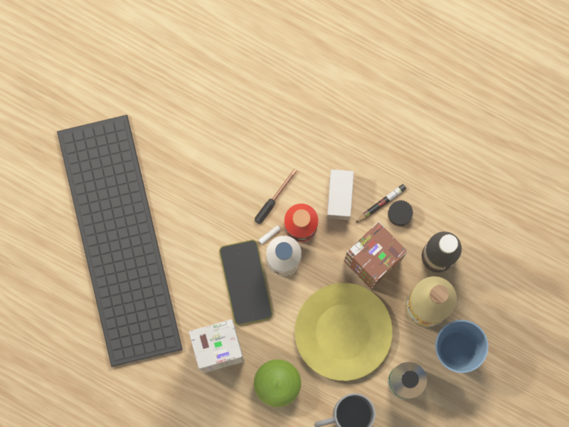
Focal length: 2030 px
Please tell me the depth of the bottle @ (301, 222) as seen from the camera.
11.5 feet

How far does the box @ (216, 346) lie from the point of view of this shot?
11.2 feet

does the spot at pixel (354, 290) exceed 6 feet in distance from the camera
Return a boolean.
True

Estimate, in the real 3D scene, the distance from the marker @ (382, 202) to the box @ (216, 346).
1.4 feet

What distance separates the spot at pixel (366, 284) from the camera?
11.9 feet

